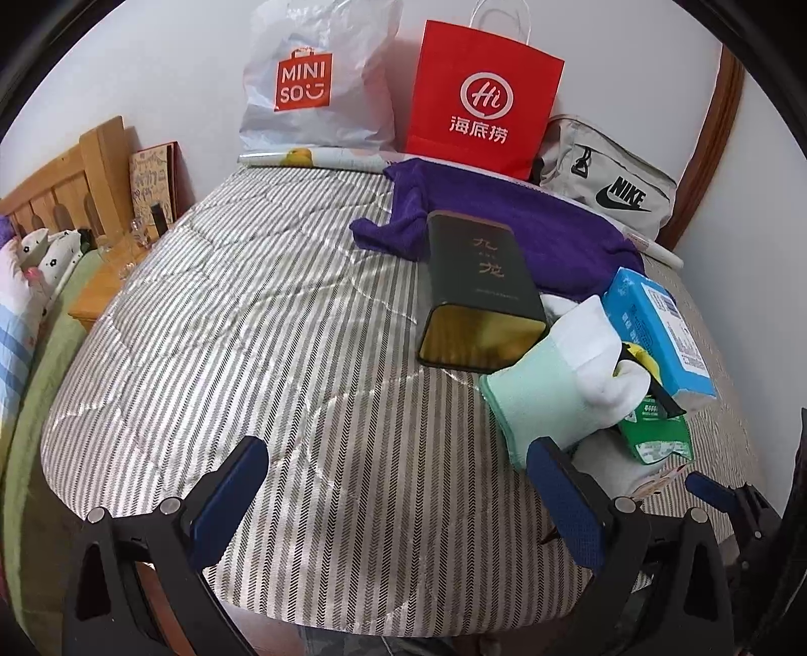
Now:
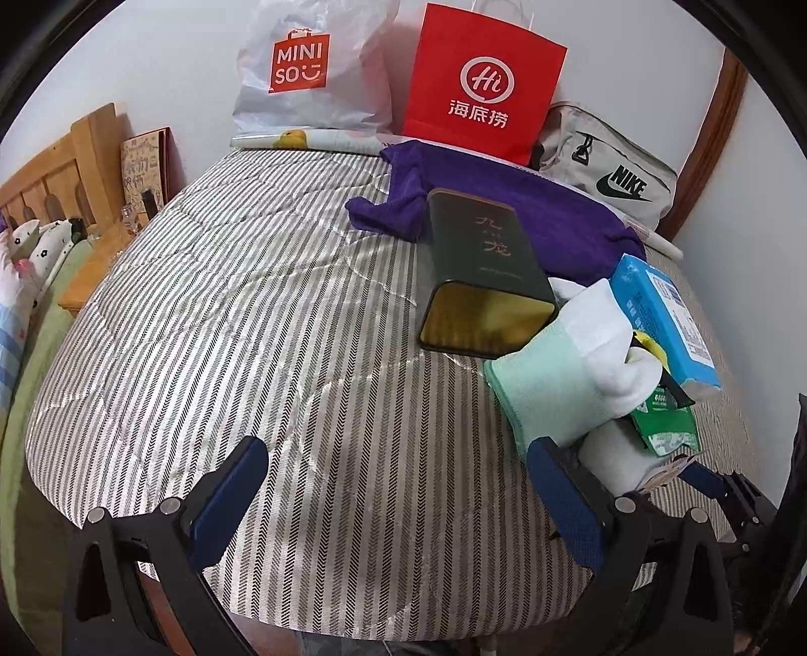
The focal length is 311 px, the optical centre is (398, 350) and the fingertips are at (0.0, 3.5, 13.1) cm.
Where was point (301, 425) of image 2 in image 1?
[309, 436]
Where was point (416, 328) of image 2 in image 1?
[416, 345]
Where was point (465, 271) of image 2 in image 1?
[461, 293]
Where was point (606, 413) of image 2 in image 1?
[594, 424]
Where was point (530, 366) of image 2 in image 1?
[523, 380]
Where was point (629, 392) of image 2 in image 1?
[617, 403]
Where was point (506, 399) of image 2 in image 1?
[500, 411]
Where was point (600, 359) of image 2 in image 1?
[589, 373]
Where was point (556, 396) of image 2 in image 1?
[547, 409]
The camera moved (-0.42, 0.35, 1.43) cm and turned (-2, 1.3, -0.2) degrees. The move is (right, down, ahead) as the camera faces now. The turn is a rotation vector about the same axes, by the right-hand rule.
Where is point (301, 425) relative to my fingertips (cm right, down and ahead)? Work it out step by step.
Match in image 1: (309, 436)
Lens distortion: small
With the camera's turn undone = (309, 436) rotated by (2, -1.3, 0.2) degrees = (302, 425)
Disparity in x = 302 - 301 = 1 px, too small to triangulate
Depth ≈ 16.4 cm
Right of the camera ≈ -5.4 cm
Down from the camera ≈ 4.2 cm
Offset = (right, down, depth) - fingertips = (-5.4, 4.2, 16.4) - (0.0, 3.5, 13.1) = (-5.4, 0.7, 3.3) cm
Would closing now pinch that exact spot? no
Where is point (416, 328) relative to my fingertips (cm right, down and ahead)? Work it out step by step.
Match in image 1: (416, 345)
Lens distortion: small
With the camera's turn undone = (416, 345) rotated by (2, -1.3, 0.2) degrees = (409, 334)
Disparity in x = 409 - 416 = -7 px, too small to triangulate
Depth ≈ 20.1 cm
Right of the camera = (x - centre x) * depth / focal length = (416 - 398) * 20.1 / 311 = 1.2 cm
Down from the camera = (y - centre y) * depth / focal length = (328 - 350) * 20.1 / 311 = -1.4 cm
Offset = (right, down, depth) - fingertips = (1.2, -1.4, 20.1) - (0.0, 3.5, 13.1) = (1.2, -4.9, 7.0) cm
Would closing now pinch that exact spot? no
